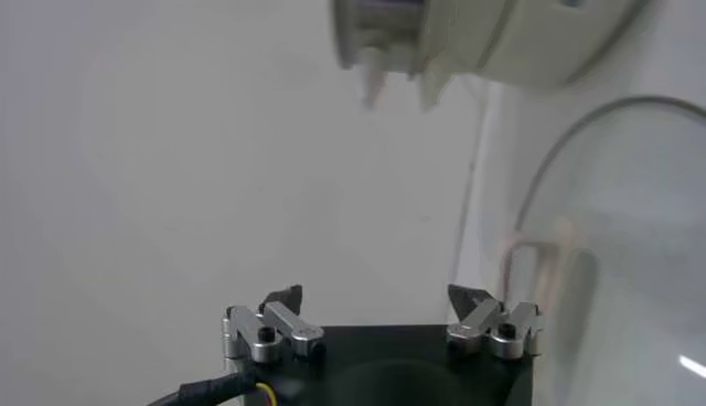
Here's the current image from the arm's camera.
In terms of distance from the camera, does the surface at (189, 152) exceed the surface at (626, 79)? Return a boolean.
True

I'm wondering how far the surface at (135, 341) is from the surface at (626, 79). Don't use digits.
Eight hundred ninety-six millimetres

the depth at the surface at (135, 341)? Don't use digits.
Seven hundred forty-six millimetres

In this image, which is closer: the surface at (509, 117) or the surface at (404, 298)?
The surface at (509, 117)

